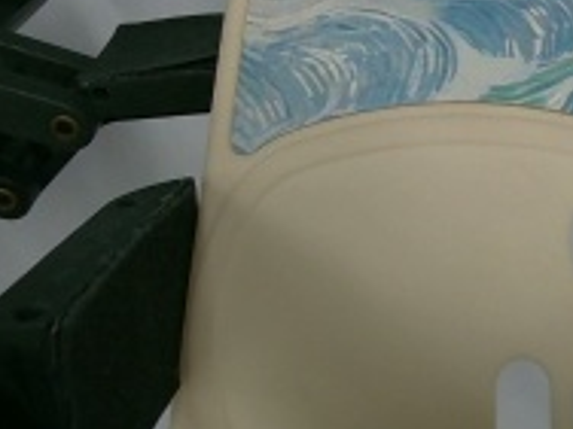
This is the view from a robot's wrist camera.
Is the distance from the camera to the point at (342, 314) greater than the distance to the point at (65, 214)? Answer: no
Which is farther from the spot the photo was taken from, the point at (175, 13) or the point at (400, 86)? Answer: the point at (175, 13)
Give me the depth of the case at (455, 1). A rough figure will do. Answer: 8 centimeters
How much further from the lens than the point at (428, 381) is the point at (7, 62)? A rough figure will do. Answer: 5 centimeters
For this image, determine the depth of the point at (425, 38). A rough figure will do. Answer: 8 centimeters
